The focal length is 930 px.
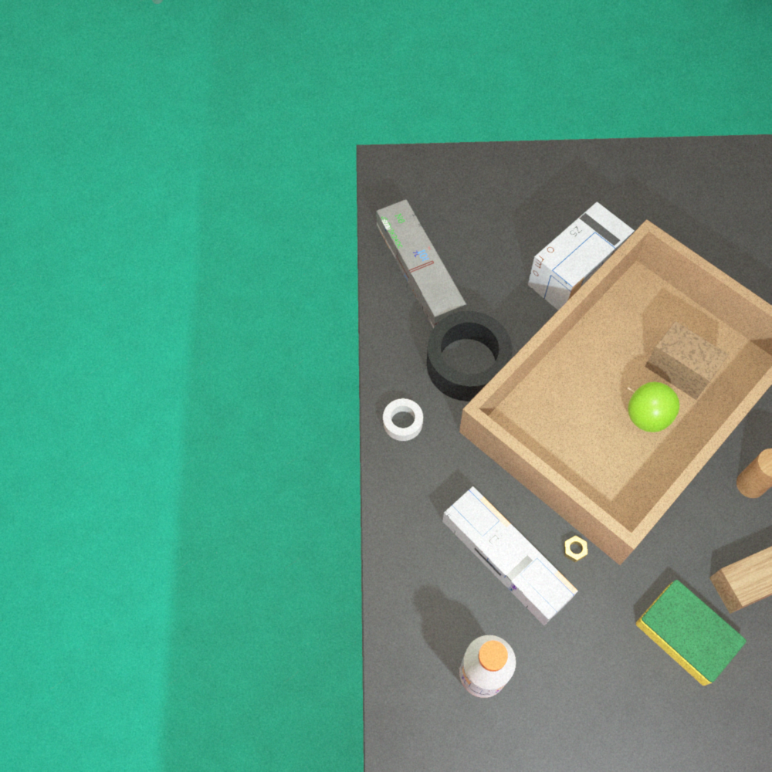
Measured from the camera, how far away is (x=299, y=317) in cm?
203.9

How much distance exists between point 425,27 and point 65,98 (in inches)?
36.38

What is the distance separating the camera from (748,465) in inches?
45.33

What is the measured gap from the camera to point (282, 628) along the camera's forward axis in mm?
1758

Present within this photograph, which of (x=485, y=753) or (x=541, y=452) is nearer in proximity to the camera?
(x=485, y=753)

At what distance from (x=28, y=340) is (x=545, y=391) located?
126.7cm

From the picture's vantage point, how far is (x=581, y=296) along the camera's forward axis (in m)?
1.21

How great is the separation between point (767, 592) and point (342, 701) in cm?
87.9

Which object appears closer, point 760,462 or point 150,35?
point 760,462

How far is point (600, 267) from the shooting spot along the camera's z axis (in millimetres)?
1258

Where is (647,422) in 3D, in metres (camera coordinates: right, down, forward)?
(0.328, 0.046, 1.168)

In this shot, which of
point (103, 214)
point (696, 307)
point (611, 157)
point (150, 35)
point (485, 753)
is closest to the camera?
point (485, 753)

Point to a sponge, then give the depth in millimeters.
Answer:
(691, 633), 1072 millimeters

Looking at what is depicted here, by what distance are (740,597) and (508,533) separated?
0.28 metres

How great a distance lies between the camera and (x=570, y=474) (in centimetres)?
118.7

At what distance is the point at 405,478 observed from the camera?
119.1cm

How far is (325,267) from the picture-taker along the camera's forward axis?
2.09 metres

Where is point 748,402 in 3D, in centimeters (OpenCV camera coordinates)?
(44.7, 2.0, 114.8)
